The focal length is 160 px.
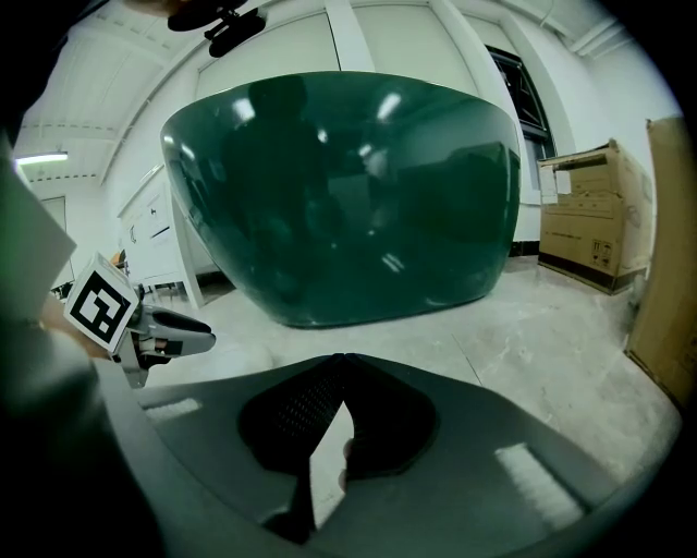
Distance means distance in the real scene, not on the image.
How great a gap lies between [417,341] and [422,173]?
0.316 meters

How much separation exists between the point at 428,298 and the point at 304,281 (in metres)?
0.291

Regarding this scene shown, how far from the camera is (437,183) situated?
0.783 ft

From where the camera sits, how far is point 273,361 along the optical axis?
309 millimetres

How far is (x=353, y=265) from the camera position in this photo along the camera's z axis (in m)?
0.314

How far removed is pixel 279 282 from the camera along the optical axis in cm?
33.5

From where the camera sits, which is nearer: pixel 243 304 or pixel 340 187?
pixel 340 187

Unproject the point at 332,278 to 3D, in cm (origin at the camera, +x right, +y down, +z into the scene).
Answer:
(-3.0, 0.6, 32.8)

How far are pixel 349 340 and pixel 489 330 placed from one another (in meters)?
0.318

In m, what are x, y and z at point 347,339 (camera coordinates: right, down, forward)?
(0.001, 0.145, 0.360)

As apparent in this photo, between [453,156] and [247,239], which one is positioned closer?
[453,156]

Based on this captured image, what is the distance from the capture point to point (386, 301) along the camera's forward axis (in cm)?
36.9

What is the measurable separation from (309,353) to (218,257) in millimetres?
301

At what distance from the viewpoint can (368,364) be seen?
93mm

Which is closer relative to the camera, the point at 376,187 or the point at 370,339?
the point at 376,187

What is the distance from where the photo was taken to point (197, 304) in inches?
25.33

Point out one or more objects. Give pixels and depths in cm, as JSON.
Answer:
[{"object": "bathtub", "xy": [339, 196], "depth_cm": 24.6}]

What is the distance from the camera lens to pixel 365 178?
0.232m
